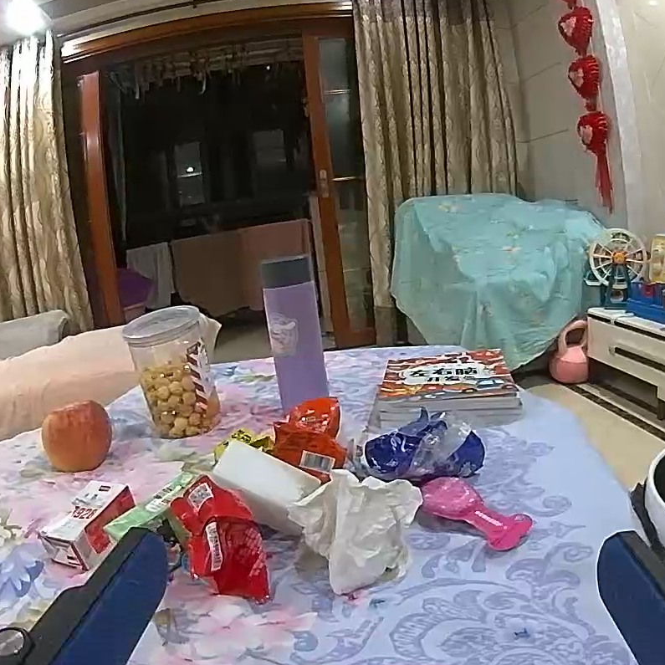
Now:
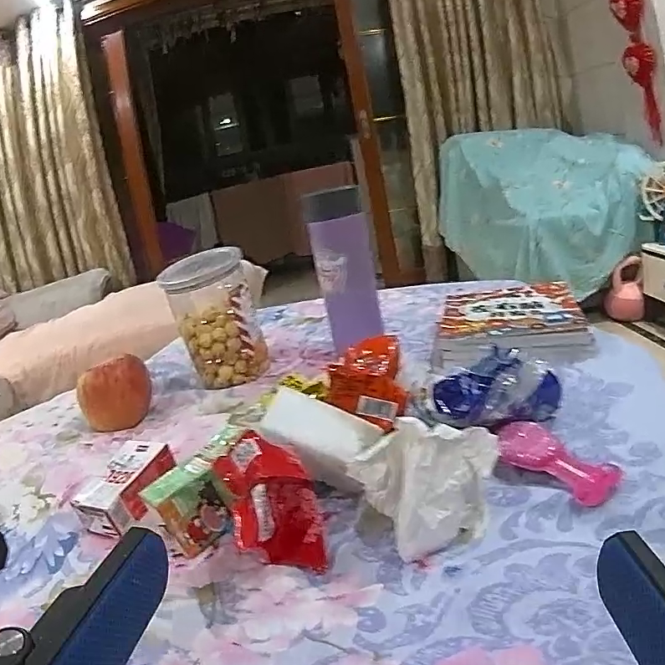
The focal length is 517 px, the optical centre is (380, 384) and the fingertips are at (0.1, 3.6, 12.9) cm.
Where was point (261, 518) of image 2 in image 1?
[213, 551]
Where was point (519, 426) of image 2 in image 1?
[443, 481]
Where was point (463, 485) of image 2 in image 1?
[388, 530]
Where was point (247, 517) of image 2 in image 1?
[200, 551]
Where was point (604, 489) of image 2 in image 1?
[516, 536]
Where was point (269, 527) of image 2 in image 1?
[219, 560]
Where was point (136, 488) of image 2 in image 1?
[99, 523]
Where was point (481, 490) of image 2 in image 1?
[404, 535]
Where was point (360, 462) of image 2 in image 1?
[299, 508]
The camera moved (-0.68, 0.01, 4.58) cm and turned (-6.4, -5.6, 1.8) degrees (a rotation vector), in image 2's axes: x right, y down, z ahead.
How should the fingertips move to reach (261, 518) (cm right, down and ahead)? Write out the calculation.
Match in image 1: (213, 551)
Lens distortion: too large to triangulate
Estimated depth: about 27.9 cm
Right of the camera: about -6.7 cm
Down from the camera: about 7.6 cm
Offset = (right, down, depth) - fingertips = (-6.7, 7.6, 27.9) - (0.1, 3.6, 12.9) = (-6.8, 4.0, 15.0) cm
Between the fingers? no
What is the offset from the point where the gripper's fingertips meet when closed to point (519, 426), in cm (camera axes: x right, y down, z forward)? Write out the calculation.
Match in image 1: (443, 481)
Lens distortion: too large to triangulate
Estimated depth: about 34.1 cm
Right of the camera: about 9.5 cm
Down from the camera: about 2.8 cm
Offset = (right, down, depth) - fingertips = (9.5, 2.8, 34.1) - (0.1, 3.6, 12.9) = (9.4, -0.8, 21.2) cm
Between the fingers? no
